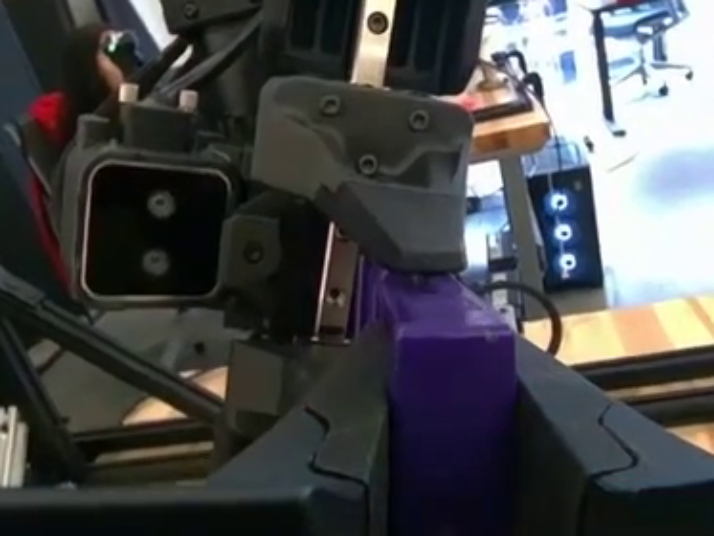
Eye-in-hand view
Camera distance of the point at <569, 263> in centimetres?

220 centimetres

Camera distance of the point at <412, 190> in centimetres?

13 centimetres

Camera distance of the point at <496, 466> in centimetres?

8 centimetres

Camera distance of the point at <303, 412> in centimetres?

7 centimetres

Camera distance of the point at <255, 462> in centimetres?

6 centimetres

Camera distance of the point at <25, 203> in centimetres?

300 centimetres

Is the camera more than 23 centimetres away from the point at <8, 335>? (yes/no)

yes

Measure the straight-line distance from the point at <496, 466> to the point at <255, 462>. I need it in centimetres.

3 centimetres

